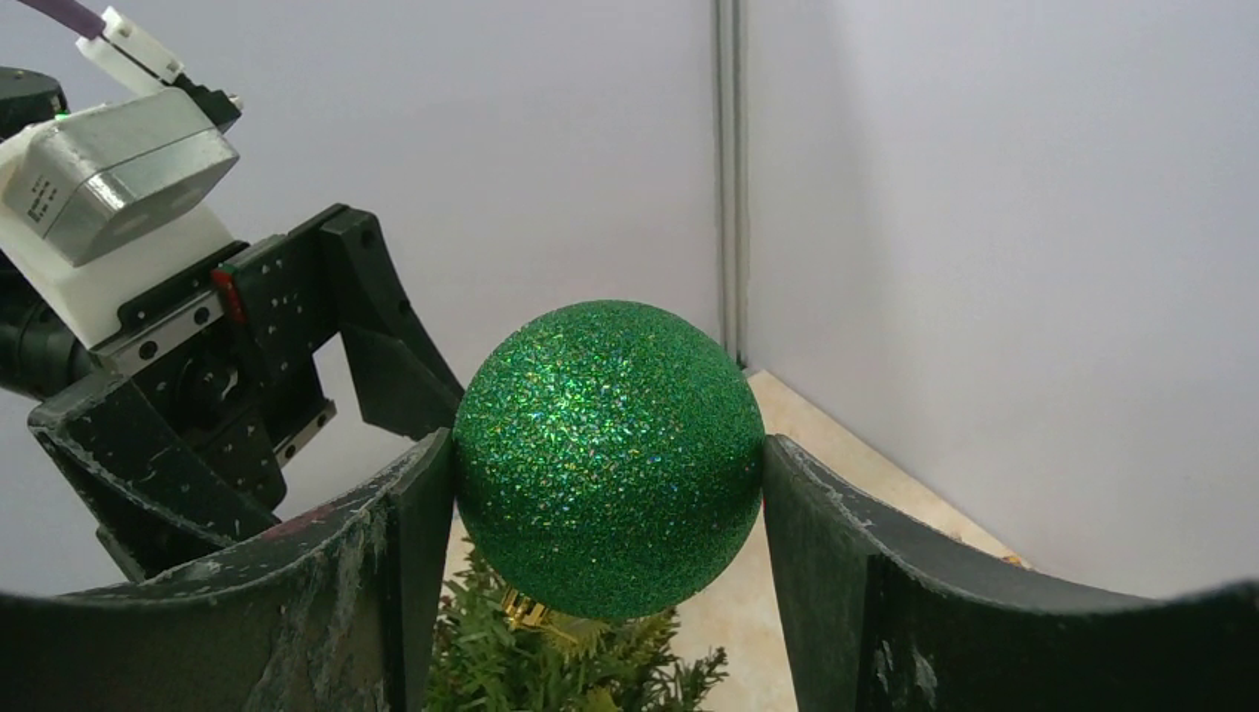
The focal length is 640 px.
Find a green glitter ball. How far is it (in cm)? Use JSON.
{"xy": [609, 429], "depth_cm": 12.6}
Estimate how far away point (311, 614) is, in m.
0.07
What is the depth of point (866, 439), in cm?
82.1
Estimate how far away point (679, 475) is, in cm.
12.7
